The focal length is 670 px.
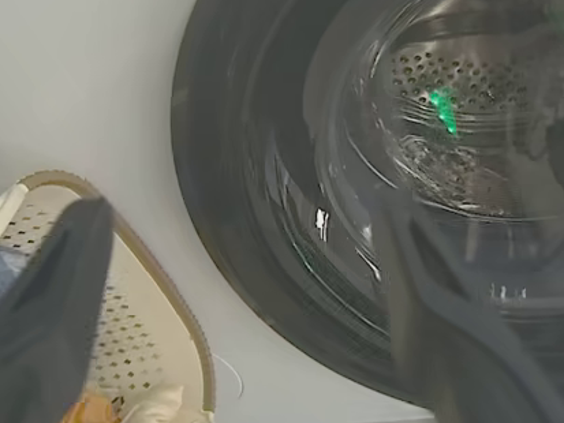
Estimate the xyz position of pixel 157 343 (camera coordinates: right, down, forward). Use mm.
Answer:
(-112, 115, 631)

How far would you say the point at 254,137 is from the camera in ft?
1.48

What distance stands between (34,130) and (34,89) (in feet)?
0.14

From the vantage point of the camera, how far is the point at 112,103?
0.48m

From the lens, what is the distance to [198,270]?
596 mm

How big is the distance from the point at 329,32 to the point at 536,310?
0.923 feet

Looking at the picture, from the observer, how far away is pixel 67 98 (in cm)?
48.5

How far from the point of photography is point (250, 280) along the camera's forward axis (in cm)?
53.1

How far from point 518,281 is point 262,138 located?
0.800 ft

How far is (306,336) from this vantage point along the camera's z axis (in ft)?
1.84

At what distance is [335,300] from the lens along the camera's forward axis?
21.17 inches

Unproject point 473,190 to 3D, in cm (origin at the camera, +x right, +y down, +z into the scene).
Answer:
(15.0, -1.8, 54.7)

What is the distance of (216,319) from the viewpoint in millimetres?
642

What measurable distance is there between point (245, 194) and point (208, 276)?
14.1cm

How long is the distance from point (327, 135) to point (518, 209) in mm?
172

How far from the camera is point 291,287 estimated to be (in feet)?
1.74

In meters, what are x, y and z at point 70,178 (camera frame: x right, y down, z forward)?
(-0.158, -0.025, 0.504)
